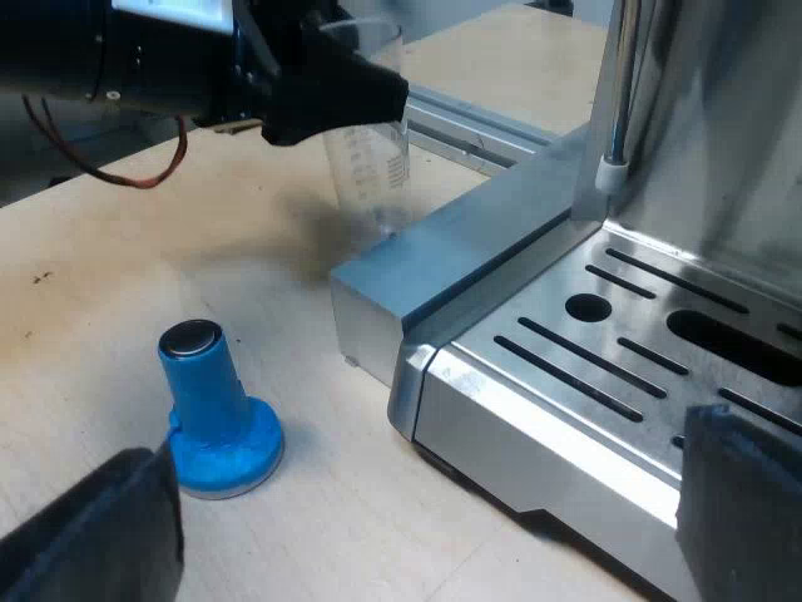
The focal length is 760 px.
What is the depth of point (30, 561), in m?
0.073
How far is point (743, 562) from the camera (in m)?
0.092
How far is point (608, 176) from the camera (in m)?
0.339
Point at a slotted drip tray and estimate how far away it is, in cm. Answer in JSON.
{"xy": [624, 337], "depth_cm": 30.3}
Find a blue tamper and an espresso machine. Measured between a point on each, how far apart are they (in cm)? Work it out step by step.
Blue tamper: pixel (227, 442), depth ≈ 32.0 cm
Espresso machine: pixel (605, 291), depth ≈ 32.5 cm
Difference across the image ≈ 17.1 cm
Depth difference = 32.5 − 32.0 = 0.5 cm
Distance = √(difference across the image² + depth difference²) = √(17.1² + 0.5²) = 17.1 cm
